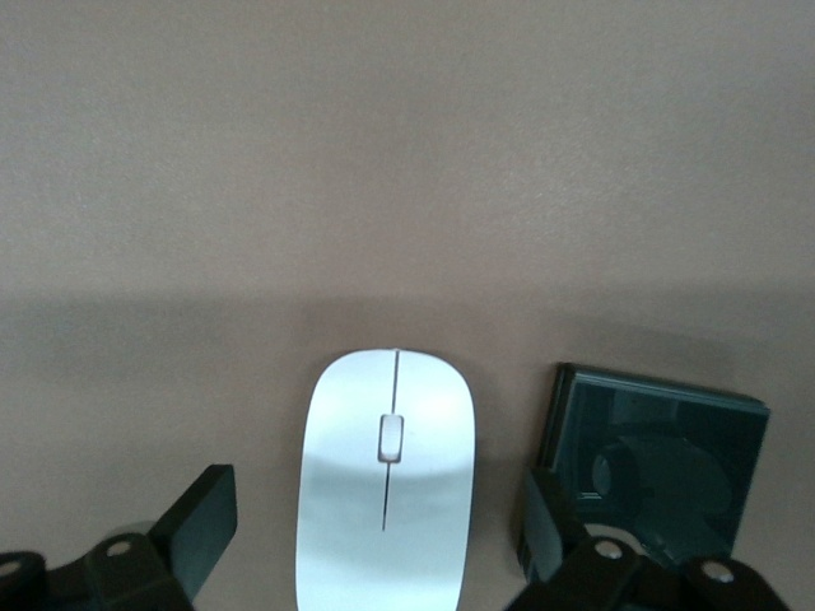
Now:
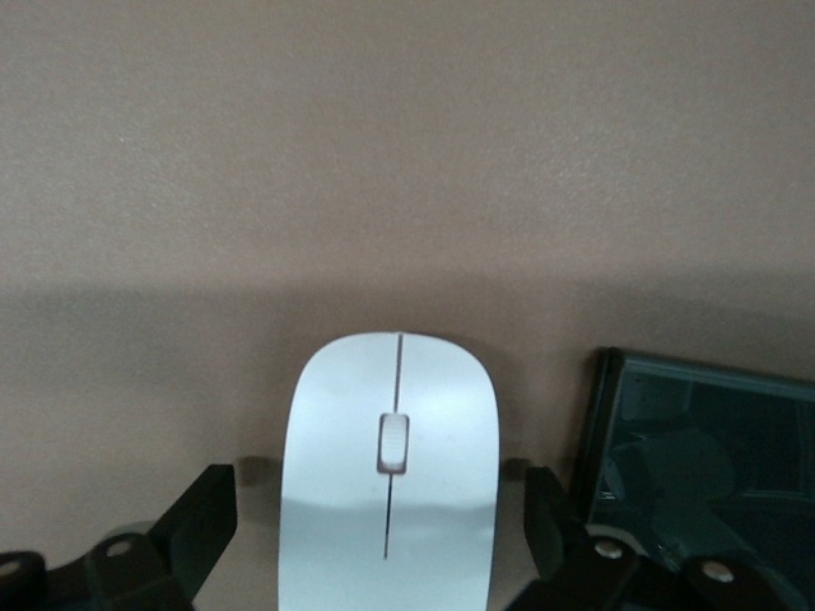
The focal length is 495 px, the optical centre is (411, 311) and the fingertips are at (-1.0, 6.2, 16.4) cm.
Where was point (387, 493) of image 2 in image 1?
[385, 479]
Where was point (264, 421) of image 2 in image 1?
[283, 421]
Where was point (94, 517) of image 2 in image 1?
[123, 498]
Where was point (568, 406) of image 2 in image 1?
[531, 410]
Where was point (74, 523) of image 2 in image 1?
[104, 502]
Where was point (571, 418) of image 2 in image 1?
[533, 420]
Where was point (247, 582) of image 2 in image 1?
[265, 552]
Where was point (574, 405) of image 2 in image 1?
[536, 410]
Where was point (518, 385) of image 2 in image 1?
[491, 392]
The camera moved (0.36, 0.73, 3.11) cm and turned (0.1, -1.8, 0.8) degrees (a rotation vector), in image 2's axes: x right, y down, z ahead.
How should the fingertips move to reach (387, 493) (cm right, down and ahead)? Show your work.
Match in image 1: (385, 479)
Lens distortion: small
With the camera's turn undone = (385, 479) rotated by (-0.1, 1.8, -0.8) degrees = (403, 480)
Parallax in x = 403 - 387 = 16 px
Pixels from centre = 403 - 411 = -8 px
Depth = (focal length * move right - pixels from centre * move ahead) / parallax = (495 * 0.36 - (-8) * 3.11) / 16 = (178.2 - (-24.88)) / 16 = 203.08 / 16 = 12.7 cm
Right of the camera = (x - centre x) * depth / focal length = (387 - 411) * 12.7 / 495 = -0.6 cm
Down from the camera = (y - centre y) * depth / focal length = (493 - 311) * 12.7 / 495 = 4.7 cm
From the fingertips = (right, down, depth) - fingertips = (-0.6, 4.7, 12.7) - (-1.0, 6.2, 16.4) = (0.4, -1.5, -3.7) cm
Would the fingertips close on that exact spot? no
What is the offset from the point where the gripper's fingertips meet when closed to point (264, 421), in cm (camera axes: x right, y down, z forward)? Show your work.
Match in image 1: (283, 421)
Lens distortion: small
With the camera's turn undone = (283, 421) rotated by (-0.1, 1.8, -0.8) degrees = (301, 423)
Parallax in x = 301 - 264 = 37 px
Pixels from centre = 301 - 411 = -110 px
Depth = (focal length * move right - pixels from centre * move ahead) / parallax = (495 * 0.36 - (-110) * 3.11) / 37 = (178.2 - (-342.1)) / 37 = 520.3 / 37 = 14.1 cm
Right of the camera = (x - centre x) * depth / focal length = (264 - 411) * 14.1 / 495 = -4.2 cm
Down from the camera = (y - centre y) * depth / focal length = (421 - 311) * 14.1 / 495 = 3.1 cm
From the fingertips = (right, down, depth) - fingertips = (-4.2, 3.1, 14.1) - (-1.0, 6.2, 16.4) = (-3.2, -3.1, -2.3) cm
Would the fingertips close on that exact spot? no
